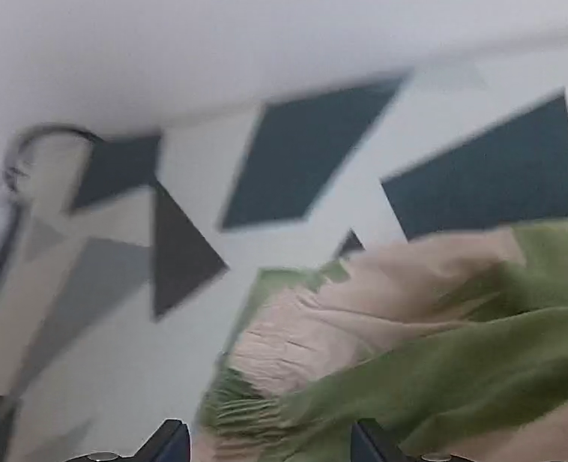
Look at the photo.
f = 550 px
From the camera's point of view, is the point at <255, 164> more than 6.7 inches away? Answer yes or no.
Yes
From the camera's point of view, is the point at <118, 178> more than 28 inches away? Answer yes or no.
No
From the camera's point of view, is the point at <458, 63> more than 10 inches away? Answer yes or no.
Yes
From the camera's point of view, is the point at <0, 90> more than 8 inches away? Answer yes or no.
Yes
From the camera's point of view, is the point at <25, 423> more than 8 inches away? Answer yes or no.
Yes
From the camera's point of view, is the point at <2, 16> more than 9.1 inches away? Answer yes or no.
Yes
